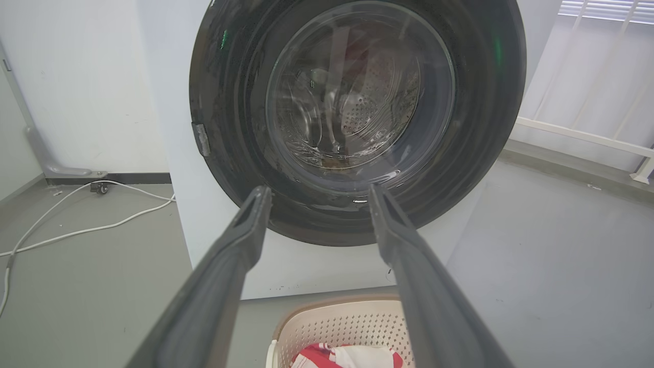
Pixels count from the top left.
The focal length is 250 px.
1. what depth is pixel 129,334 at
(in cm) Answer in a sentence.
Its depth is about 53.2 centimetres.
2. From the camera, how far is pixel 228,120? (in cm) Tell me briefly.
Looks like 35.3 centimetres.
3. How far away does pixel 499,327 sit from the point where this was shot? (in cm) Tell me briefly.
Somewhere near 60.8 centimetres.
